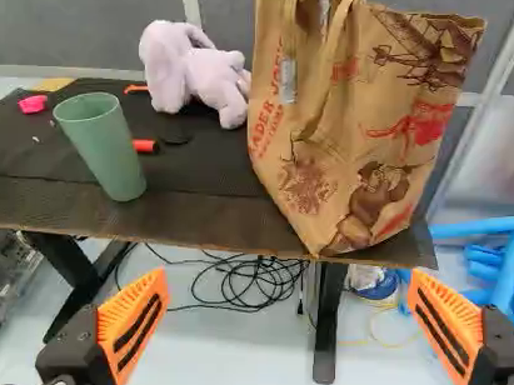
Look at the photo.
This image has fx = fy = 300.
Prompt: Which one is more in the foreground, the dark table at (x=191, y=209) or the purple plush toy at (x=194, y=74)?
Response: dark table

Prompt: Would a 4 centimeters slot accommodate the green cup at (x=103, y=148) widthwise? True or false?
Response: False

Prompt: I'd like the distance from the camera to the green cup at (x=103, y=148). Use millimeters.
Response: 456

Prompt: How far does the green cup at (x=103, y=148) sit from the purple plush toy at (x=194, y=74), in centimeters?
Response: 32.4

